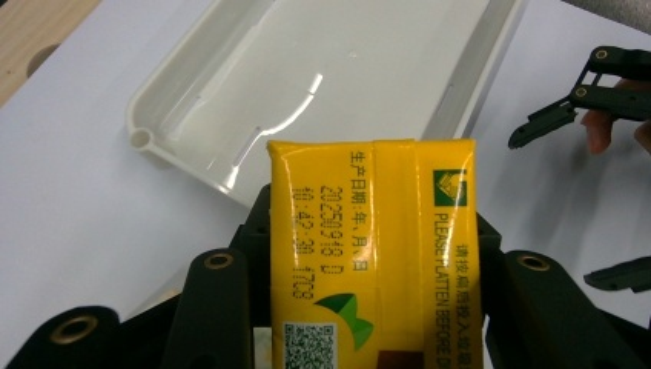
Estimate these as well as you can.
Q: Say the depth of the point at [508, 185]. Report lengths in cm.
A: About 26.4cm
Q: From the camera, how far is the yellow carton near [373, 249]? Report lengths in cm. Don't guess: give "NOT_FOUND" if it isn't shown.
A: About 6.7cm
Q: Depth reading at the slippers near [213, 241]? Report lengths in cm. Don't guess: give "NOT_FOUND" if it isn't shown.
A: NOT_FOUND
